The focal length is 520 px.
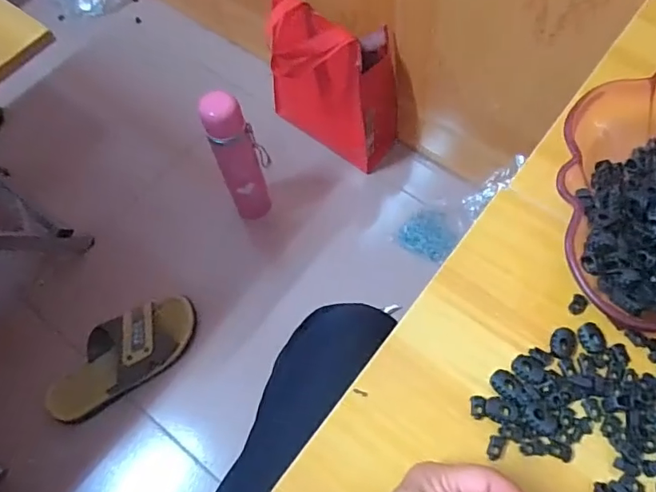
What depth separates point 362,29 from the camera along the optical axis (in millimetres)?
865

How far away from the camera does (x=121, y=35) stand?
1.256m

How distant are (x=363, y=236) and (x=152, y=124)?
71.4 centimetres

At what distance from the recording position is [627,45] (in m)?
0.477

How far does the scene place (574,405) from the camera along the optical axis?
0.344m

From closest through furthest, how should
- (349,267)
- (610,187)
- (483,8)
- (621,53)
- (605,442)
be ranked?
(605,442)
(610,187)
(621,53)
(483,8)
(349,267)

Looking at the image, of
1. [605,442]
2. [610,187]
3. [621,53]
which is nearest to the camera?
[605,442]

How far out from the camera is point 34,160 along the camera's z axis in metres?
1.228

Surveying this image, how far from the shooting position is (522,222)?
1.360ft

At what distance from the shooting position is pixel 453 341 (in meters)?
0.374

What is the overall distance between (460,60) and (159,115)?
88.3 centimetres

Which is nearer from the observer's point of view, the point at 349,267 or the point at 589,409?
the point at 589,409

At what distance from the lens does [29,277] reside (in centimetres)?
95.6

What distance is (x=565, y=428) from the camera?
0.339 meters

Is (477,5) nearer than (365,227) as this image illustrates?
Yes

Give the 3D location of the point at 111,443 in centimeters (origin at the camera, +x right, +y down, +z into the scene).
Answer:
(-33.7, 30.9, 82.8)

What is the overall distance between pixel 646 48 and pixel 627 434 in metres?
0.354

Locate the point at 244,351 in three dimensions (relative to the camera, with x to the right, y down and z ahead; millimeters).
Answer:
(-143, 183, 903)

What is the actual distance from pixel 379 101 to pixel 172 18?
660 mm

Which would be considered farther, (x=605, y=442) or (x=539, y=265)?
(x=539, y=265)

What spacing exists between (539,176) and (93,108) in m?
1.192

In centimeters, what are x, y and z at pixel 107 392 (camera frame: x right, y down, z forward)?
(-35.1, 23.5, 84.7)

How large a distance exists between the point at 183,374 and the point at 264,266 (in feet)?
0.747
